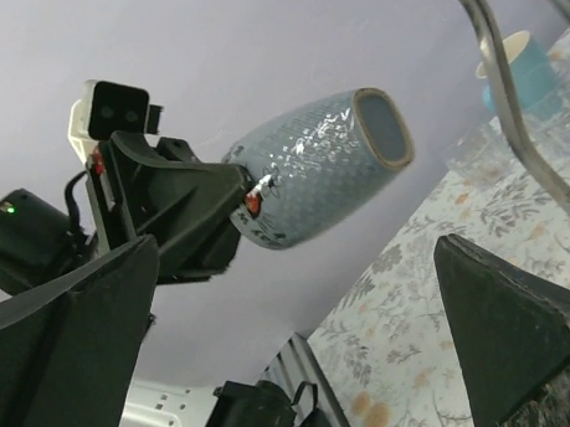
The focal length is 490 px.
Assuming the floral cloth at <385, 351> stays put, should the grey-blue cup at <327, 155> be carried down or up in the picture to reach it? -> Down.
which direction does the floral cloth at <385, 351> have to move sideways to be centered in the pic? -> Left.
Is the grey-blue cup at <327, 155> more than 8 centimeters wide? -> Nope.
Would getting the floral cloth at <385, 351> to the grey-blue cup at <327, 155> involve moving it closer to the camera or farther from the camera? -> Closer.
